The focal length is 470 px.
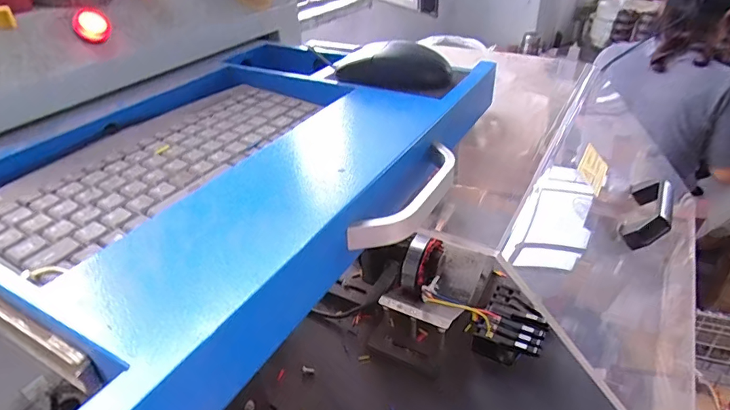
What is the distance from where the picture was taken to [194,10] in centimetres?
53.2

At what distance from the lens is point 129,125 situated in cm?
42.6

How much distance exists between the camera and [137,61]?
0.467 meters

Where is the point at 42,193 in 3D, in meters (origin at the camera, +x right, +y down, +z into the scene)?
(-0.233, -0.008, 0.338)

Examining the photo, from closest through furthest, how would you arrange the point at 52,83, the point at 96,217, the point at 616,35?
the point at 96,217
the point at 52,83
the point at 616,35

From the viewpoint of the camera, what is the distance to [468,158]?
5.859 feet

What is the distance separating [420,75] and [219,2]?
27.9cm

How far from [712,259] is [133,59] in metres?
1.905

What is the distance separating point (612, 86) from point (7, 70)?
4.441ft

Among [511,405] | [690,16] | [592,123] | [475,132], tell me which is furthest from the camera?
[475,132]

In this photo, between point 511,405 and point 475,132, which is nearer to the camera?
point 511,405

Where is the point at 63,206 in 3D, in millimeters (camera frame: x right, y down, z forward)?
(-210, 1, 324)

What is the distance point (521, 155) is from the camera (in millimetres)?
1751

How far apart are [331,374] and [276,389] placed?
7.3 cm

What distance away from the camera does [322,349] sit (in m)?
0.645

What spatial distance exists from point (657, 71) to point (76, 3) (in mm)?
1267

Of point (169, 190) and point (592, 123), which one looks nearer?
point (169, 190)

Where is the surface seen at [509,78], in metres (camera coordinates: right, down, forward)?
(0.534, -0.469, 1.724)

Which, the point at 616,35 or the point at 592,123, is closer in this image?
the point at 592,123

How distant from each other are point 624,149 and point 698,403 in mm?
752

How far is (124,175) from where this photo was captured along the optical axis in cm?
35.7

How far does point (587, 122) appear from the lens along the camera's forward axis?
1442mm

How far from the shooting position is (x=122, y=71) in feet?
1.490
